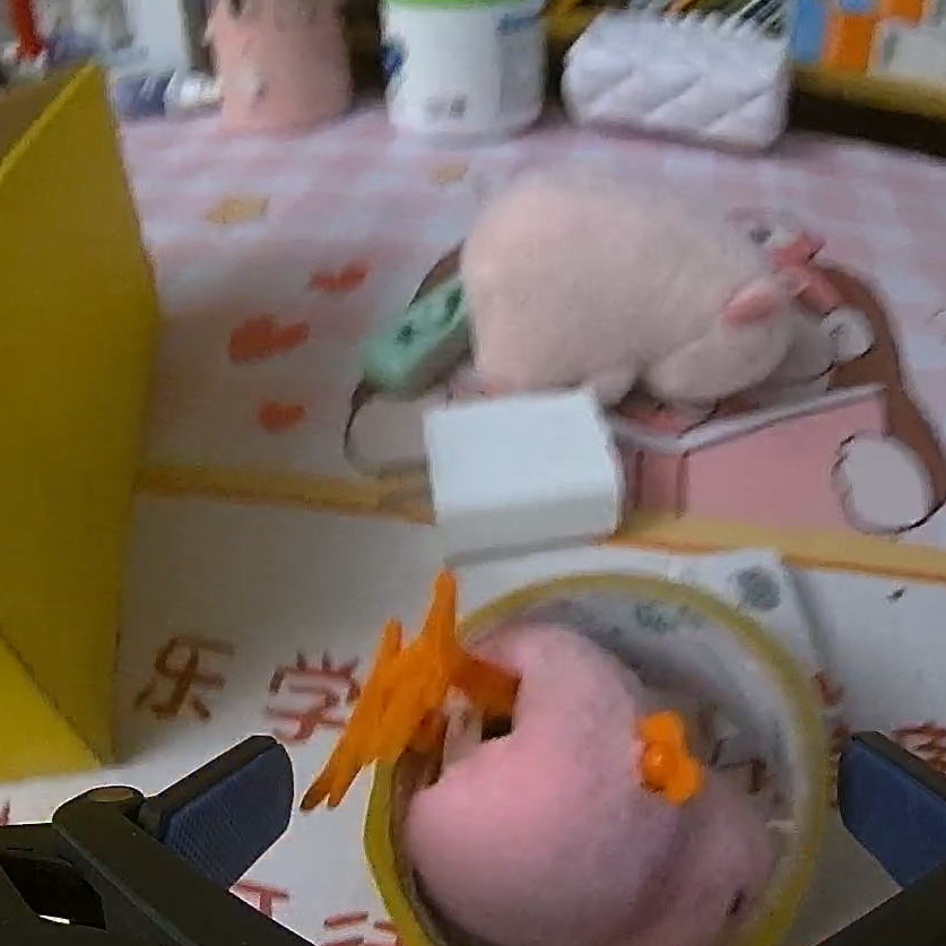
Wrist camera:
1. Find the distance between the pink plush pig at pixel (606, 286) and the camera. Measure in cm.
approx. 24.4 cm
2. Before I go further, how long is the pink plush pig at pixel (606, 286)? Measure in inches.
approx. 4.1 in
